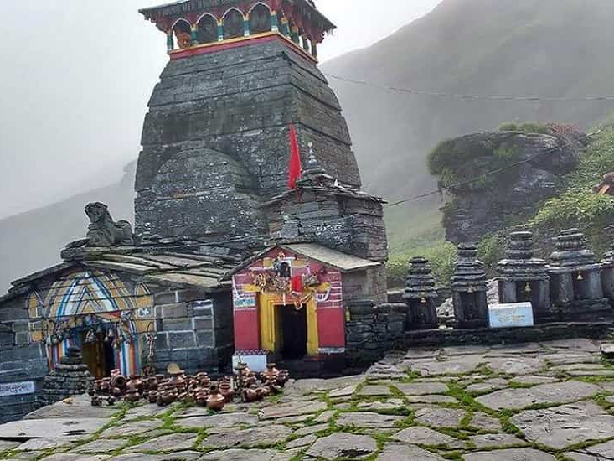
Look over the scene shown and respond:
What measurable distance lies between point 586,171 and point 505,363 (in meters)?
19.3

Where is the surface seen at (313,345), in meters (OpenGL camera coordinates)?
(0.11, -1.94, -10.73)

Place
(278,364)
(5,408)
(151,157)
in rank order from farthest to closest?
(151,157)
(5,408)
(278,364)

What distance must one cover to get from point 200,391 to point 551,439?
444 cm

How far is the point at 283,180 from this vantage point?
1687 cm

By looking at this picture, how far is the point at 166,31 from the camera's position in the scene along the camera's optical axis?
19.4 m

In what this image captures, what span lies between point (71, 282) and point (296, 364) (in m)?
5.34

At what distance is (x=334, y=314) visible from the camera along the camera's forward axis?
1060 centimetres

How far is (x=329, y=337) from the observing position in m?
10.6

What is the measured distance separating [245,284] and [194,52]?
10.3 m

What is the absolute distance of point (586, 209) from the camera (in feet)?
65.5

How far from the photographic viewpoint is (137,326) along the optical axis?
12.5 metres

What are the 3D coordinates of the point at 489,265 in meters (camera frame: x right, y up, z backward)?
(6.32, -1.20, -22.10)

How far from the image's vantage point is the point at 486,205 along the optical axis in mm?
25703

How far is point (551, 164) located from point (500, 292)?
1704cm

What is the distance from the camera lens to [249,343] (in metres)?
11.1

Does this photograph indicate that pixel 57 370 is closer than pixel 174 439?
No

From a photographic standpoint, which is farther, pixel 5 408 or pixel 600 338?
pixel 5 408

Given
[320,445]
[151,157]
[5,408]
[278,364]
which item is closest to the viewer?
[320,445]

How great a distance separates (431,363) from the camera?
8788 mm

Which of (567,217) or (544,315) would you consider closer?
(544,315)

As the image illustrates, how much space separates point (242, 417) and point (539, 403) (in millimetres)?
3120

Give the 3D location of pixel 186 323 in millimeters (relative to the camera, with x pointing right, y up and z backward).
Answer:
(-2338, -1794, -12284)
